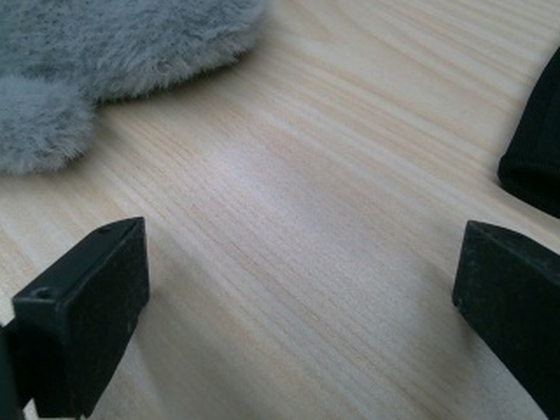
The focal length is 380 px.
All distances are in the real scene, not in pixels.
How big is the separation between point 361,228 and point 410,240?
15mm

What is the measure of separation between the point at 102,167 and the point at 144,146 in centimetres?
1.5

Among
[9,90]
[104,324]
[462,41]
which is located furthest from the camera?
[462,41]

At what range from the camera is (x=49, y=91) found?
0.376 feet

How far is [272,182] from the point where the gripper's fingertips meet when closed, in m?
0.019

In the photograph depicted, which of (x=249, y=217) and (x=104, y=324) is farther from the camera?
(x=249, y=217)

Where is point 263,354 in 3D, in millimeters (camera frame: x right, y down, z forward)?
(-4, 37, 98)

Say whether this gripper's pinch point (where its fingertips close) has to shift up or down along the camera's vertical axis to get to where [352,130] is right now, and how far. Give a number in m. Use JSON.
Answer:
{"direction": "up", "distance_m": 0.034}

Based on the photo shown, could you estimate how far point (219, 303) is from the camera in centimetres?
10.4

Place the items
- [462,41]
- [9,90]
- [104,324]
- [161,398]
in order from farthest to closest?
1. [462,41]
2. [9,90]
3. [161,398]
4. [104,324]

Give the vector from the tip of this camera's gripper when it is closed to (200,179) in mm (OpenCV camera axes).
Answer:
(-30, -16, 9)

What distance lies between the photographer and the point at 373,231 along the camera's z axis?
0.116m

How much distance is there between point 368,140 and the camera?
0.431 feet

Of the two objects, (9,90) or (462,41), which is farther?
(462,41)

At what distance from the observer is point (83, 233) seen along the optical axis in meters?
0.110

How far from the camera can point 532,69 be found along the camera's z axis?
0.150 m

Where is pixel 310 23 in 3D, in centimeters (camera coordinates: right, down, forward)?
(1.3, -7.8, 16.0)

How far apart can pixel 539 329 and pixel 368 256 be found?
50 millimetres

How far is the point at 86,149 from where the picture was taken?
119mm

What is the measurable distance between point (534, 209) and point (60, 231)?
0.146 metres

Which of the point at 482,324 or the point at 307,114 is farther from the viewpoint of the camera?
the point at 307,114

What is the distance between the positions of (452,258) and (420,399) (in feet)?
0.132

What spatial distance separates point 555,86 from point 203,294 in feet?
0.449

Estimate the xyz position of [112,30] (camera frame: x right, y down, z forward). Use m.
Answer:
(-0.054, -0.058, 0.119)

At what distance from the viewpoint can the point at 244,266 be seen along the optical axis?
0.357 ft

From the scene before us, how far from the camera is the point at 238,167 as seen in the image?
125 mm

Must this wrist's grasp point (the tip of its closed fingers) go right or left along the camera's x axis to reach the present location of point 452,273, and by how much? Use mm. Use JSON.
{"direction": "right", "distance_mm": 45}
